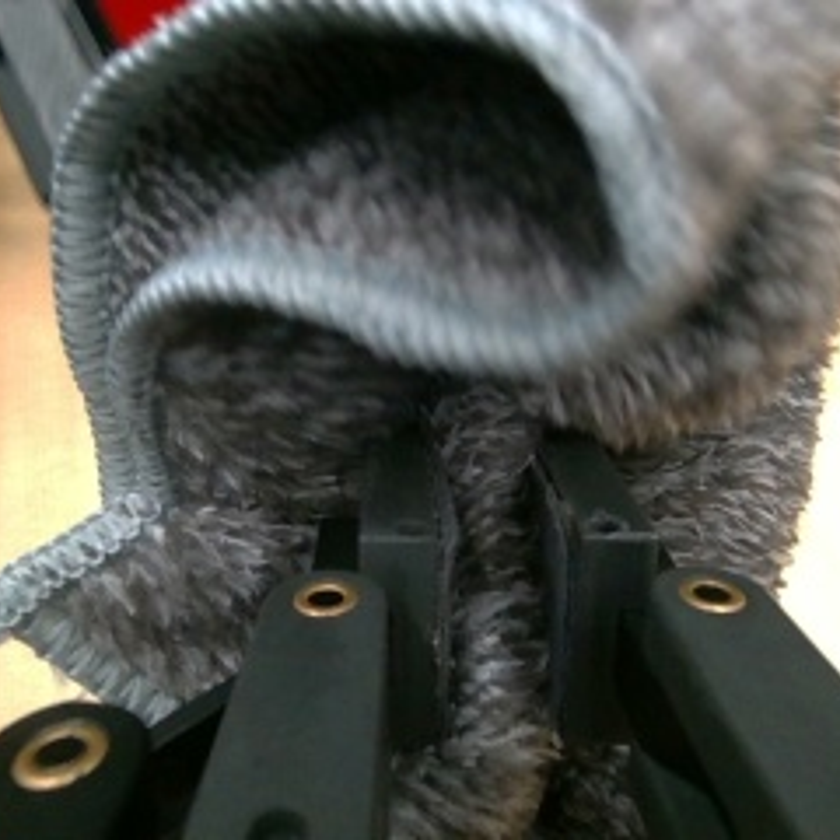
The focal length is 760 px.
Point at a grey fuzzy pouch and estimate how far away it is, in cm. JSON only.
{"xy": [470, 218], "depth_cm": 7.9}
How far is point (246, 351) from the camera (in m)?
0.09
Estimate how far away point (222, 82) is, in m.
0.08
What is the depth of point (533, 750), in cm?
8.3
